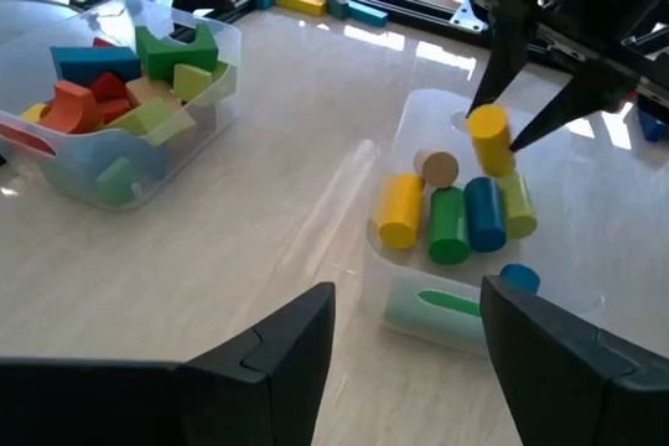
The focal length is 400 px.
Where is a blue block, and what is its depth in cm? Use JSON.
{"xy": [82, 62], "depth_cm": 32.7}
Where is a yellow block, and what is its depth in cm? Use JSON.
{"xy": [398, 209], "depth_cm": 31.2}
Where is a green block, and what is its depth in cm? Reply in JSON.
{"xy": [161, 55], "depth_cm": 33.3}
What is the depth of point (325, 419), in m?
0.23
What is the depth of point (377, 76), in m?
0.50
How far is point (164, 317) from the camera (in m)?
0.26
